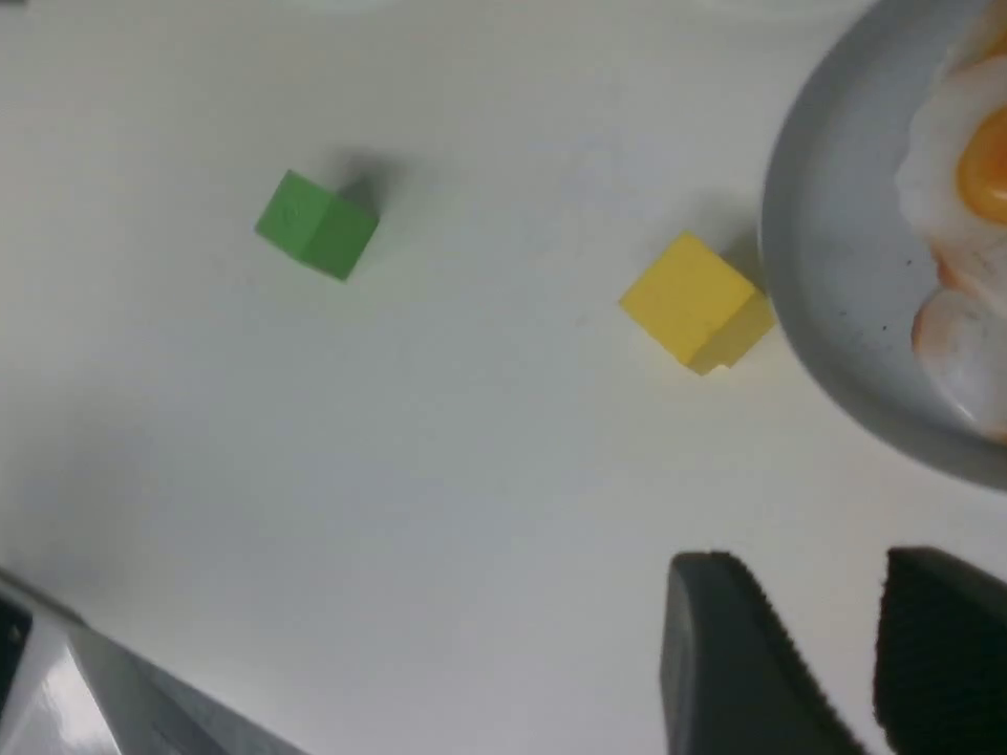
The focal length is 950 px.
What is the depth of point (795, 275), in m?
0.338
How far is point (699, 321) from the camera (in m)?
0.326
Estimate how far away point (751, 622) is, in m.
0.096
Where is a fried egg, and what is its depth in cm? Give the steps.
Location: (990, 171)
Opposite edges: (988, 61), (988, 305)
Span in the image = 305 - 61 = 244 px
Actual span ~ 8.1 cm
Distance from the camera = focal length * actual span / span in the image = 950 * 8.1 / 244 = 31.5 cm
